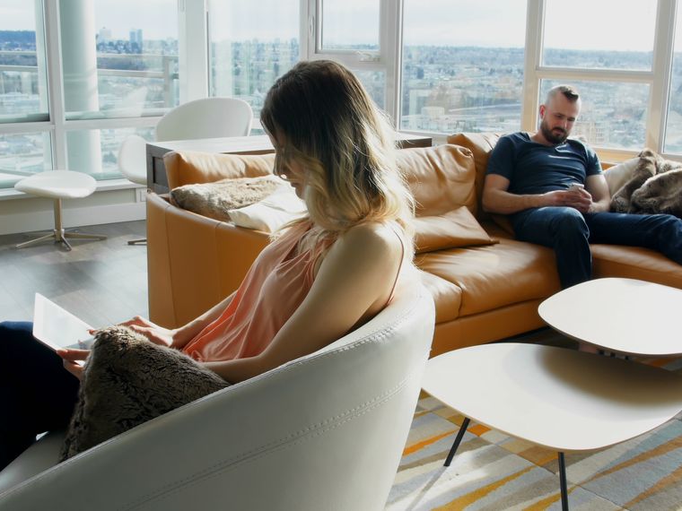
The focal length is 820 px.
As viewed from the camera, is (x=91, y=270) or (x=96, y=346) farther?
(x=91, y=270)

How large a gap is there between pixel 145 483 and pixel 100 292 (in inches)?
129

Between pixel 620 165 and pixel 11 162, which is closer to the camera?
pixel 620 165

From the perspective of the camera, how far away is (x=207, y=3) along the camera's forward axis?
6.38 m

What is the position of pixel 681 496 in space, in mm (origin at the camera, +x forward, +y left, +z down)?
(2289, -952, 673)

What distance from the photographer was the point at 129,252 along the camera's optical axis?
4.97m

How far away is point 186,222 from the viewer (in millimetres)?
2978

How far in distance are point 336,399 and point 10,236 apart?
4730mm

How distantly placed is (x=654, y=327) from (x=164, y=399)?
1812 millimetres

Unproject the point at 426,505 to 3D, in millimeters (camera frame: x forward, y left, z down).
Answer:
(2236, -233, 681)

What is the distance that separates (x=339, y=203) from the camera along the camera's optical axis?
1.45 m

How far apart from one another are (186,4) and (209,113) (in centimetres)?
124

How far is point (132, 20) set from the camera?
597cm

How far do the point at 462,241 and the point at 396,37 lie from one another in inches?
101

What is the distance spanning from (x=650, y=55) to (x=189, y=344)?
3525mm

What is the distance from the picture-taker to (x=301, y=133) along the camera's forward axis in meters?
1.45

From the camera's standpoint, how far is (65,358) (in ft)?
5.16

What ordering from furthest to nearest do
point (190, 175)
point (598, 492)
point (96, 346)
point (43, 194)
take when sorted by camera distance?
point (43, 194), point (190, 175), point (598, 492), point (96, 346)

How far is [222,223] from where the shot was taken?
2.86 meters

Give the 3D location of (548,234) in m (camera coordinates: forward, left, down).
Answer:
(3.45, -0.88, -0.09)

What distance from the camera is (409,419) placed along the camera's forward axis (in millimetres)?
1400

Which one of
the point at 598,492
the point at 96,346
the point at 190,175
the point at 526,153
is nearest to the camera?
the point at 96,346

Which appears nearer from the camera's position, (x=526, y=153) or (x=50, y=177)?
(x=526, y=153)
